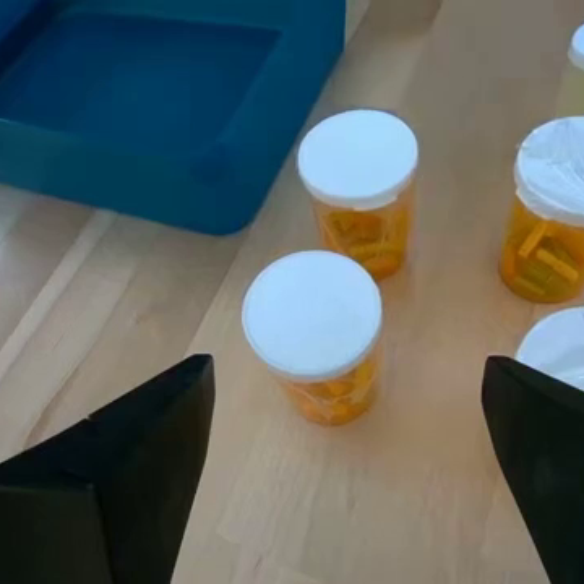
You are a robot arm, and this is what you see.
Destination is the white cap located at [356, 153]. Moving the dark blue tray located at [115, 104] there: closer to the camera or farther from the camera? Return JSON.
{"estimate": "closer"}
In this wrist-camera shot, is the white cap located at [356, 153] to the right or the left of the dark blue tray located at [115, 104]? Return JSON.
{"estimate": "right"}
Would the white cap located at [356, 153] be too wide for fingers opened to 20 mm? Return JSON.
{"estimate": true}
